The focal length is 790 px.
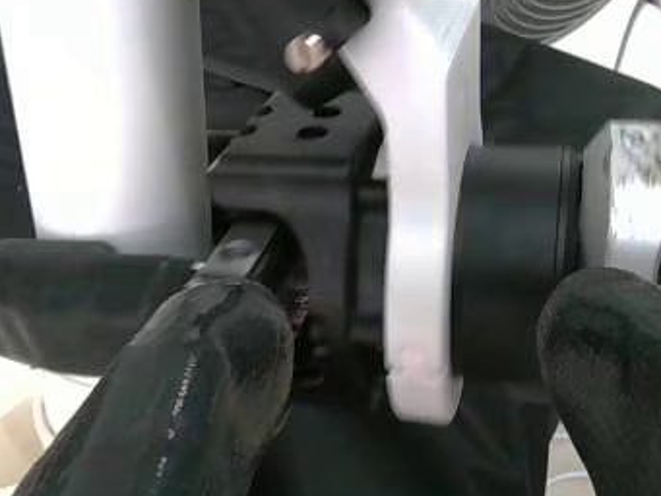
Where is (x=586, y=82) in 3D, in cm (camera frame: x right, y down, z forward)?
(16.5, -10.7, 50.0)

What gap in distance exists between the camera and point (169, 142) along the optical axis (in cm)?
14.9

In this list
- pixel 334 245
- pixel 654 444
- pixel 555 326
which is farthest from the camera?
pixel 334 245

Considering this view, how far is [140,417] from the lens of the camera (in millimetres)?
65

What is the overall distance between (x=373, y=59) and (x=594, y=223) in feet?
0.155

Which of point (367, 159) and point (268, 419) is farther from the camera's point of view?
point (367, 159)

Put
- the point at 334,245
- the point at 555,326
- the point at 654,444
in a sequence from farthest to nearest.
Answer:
the point at 334,245, the point at 555,326, the point at 654,444

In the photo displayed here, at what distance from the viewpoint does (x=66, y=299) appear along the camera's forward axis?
14.3 centimetres

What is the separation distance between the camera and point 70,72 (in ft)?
0.462

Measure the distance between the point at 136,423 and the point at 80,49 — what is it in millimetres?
93

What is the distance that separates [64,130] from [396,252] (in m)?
0.066

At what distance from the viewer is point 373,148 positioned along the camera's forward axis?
0.477 ft

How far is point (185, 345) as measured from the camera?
75 mm

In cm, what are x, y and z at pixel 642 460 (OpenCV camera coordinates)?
(3.0, 2.0, 7.5)

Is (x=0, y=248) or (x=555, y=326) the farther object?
(x=0, y=248)

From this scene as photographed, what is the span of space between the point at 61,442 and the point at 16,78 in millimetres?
101

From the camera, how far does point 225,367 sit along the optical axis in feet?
0.250

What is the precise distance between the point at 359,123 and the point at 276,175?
0.063 ft

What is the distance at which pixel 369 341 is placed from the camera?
13.8 cm

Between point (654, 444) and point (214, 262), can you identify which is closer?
point (654, 444)

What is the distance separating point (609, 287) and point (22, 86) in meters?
0.112

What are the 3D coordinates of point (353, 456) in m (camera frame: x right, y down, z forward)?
(0.008, 0.068, 0.257)

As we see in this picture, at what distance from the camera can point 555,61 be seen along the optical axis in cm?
51.6
